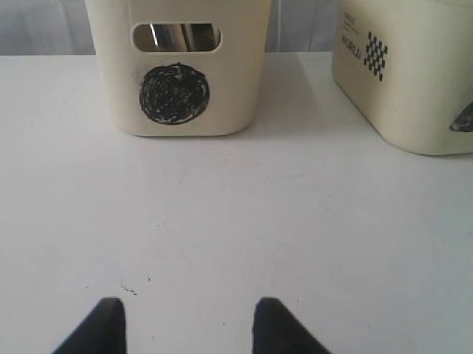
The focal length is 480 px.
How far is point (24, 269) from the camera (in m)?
0.351
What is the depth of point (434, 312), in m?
0.315
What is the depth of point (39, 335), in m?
0.304
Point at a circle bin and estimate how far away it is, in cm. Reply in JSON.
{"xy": [163, 94], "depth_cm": 46.1}
